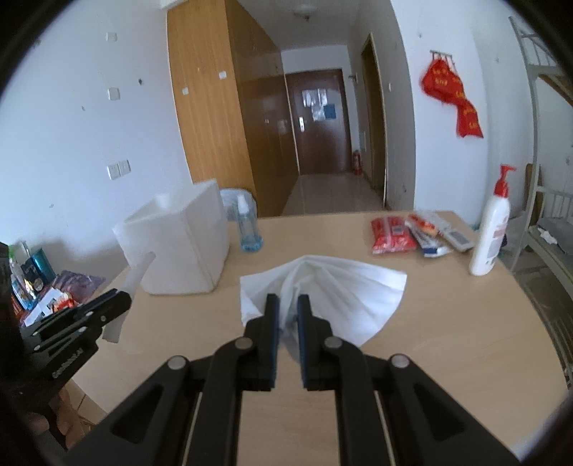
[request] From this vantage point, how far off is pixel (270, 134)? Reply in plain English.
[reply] 2.23 meters.
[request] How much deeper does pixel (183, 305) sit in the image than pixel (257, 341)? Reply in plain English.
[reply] 0.27 meters farther.
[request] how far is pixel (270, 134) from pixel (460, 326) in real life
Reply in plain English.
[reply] ~2.44 meters
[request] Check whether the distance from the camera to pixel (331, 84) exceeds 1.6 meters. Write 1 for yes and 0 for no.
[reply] 1
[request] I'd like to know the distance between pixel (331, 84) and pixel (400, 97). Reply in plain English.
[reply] Best guess: 2.42 meters.
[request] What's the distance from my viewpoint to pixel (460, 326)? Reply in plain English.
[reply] Roughly 0.22 meters.
